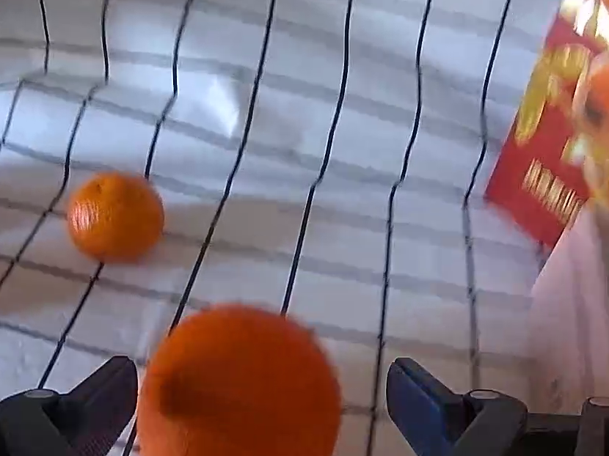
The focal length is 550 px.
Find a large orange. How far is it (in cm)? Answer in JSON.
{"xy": [117, 211], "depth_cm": 24.9}
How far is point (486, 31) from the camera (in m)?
0.298
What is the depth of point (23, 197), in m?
0.301
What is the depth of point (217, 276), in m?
0.270
